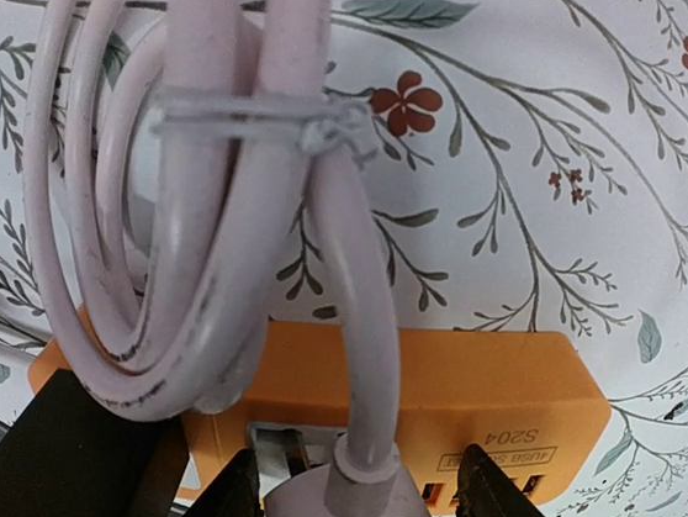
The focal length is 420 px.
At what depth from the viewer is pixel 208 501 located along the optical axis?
0.07 m

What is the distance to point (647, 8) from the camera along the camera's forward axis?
0.246 ft

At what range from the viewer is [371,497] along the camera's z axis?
61mm

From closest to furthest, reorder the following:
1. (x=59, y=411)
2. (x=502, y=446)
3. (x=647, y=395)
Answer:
(x=59, y=411)
(x=502, y=446)
(x=647, y=395)

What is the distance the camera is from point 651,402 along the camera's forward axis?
0.439 feet

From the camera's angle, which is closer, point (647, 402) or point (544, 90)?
point (544, 90)

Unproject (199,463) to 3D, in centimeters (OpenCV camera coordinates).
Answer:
(-3.8, 5.4, 9.8)

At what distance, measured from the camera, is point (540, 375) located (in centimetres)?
9.9

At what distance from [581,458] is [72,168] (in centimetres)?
15.9

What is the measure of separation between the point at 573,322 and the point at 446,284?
45 millimetres

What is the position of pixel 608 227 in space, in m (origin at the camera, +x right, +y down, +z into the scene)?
(0.074, -0.008, 0.102)

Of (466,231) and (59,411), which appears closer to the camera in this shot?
(59,411)

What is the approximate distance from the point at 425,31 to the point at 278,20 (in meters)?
0.06

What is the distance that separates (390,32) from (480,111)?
0.090 feet

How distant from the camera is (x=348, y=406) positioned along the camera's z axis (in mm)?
89

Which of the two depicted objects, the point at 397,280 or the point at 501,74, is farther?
the point at 397,280

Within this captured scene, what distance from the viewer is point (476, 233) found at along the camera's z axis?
0.10 m

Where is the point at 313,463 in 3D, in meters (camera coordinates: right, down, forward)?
(-0.008, 0.050, 0.094)

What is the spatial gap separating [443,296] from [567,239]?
3.8cm

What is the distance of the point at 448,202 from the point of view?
0.326ft

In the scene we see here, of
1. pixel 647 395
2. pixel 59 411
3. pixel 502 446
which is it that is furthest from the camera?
pixel 647 395

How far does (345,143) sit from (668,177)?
10.6 centimetres

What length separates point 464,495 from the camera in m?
0.09
